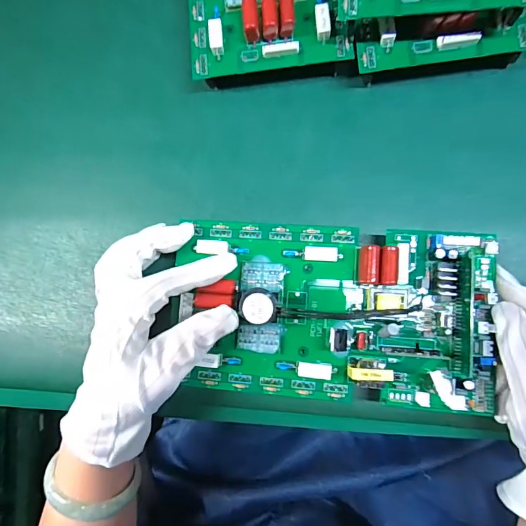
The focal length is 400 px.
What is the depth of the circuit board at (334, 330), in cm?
27.8
